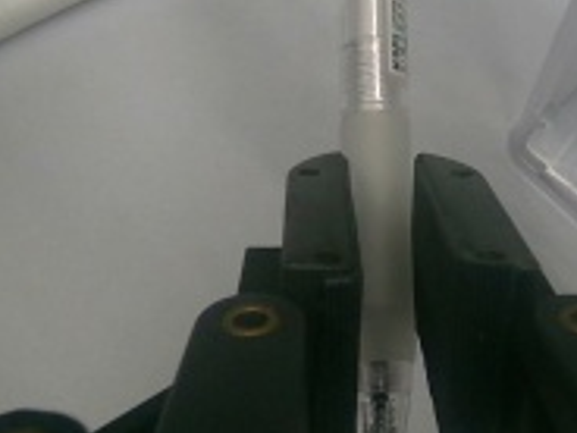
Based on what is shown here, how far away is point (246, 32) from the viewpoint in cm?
19.0

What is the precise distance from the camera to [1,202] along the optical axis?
17.8cm

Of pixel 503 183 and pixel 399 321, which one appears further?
pixel 503 183

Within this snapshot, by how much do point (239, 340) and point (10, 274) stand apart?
123 millimetres

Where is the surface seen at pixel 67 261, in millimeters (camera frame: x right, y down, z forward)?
(-55, 11, 171)

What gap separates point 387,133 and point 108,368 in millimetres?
101

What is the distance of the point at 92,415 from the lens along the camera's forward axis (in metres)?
0.158

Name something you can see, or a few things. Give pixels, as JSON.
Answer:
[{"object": "clear-barrelled pen", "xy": [371, 26]}]

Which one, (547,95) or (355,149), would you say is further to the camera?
(547,95)

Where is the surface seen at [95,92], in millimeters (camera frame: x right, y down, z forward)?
(-53, -34, 187)

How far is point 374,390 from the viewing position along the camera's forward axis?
8.5 cm

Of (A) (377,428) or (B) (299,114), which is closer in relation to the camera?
(A) (377,428)

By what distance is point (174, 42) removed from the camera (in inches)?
7.51

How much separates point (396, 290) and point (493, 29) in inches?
4.79

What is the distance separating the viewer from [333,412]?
76 millimetres

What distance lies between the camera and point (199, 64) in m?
0.188

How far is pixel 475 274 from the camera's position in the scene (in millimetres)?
72
